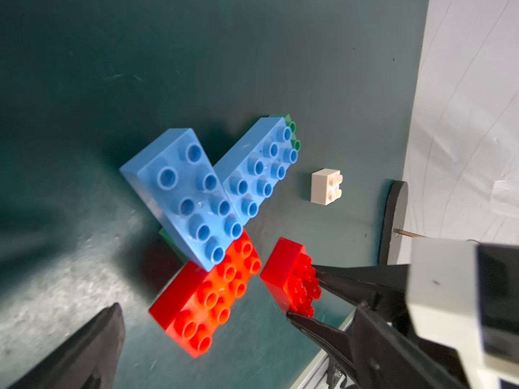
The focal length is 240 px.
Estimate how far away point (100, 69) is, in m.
0.110
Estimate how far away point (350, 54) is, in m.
0.293
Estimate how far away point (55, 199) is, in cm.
10.5
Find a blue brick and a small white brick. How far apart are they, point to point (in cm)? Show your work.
Blue brick: at (253, 166), depth ≈ 13.7 cm
Small white brick: at (327, 178), depth ≈ 25.7 cm
Difference in the image plane ≈ 8.6 cm
Depth difference = 25.7 - 13.7 = 12.0 cm
Distance = √(difference in the image plane² + depth difference²) = √(8.6² + 12.0²) = 14.8 cm
